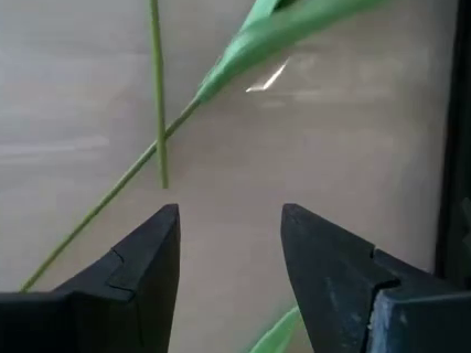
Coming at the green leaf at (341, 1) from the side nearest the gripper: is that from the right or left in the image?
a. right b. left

b

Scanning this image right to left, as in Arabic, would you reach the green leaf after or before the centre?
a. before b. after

a

